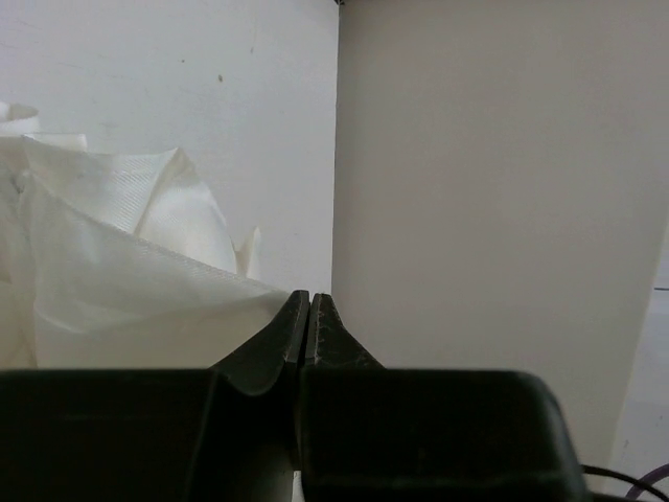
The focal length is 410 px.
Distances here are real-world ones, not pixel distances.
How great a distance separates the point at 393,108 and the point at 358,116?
72 millimetres

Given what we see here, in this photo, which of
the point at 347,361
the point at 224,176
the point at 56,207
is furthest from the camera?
the point at 224,176

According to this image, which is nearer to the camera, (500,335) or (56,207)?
(56,207)

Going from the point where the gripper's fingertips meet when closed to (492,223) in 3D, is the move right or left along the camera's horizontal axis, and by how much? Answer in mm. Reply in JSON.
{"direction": "right", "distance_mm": 318}

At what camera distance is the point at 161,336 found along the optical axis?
0.832ft

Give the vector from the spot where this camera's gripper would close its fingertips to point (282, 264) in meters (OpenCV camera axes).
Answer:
(-0.055, -0.004, 0.414)

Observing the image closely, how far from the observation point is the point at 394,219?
2.725 ft

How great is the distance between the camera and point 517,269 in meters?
0.770

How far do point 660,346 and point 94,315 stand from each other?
978mm

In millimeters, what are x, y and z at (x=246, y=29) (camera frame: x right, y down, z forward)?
(-82, -229, 415)

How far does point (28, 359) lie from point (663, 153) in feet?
2.826

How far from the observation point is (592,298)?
0.736 m

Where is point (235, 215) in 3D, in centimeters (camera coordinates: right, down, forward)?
(-9.5, -4.1, 42.8)

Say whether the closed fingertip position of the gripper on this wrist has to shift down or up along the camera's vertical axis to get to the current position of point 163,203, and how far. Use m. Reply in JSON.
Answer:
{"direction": "up", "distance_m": 0.057}

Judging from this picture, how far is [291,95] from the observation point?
0.540m

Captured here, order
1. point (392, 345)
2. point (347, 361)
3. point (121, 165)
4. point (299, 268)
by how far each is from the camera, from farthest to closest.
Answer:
point (392, 345) > point (299, 268) > point (121, 165) > point (347, 361)

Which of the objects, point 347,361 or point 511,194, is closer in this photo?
point 347,361

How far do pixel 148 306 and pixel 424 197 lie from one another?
64.2 centimetres

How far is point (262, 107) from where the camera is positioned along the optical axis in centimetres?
46.6

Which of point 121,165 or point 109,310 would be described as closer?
point 109,310

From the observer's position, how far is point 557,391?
79.0cm

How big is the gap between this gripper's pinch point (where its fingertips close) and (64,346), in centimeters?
15.4

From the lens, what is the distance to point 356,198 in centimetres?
84.7

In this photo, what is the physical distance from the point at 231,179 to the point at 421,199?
0.483 metres

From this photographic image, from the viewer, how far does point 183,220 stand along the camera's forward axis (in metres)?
0.339

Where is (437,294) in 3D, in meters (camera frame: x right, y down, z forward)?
(0.225, 0.080, 0.832)

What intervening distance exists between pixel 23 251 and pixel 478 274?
0.742 meters
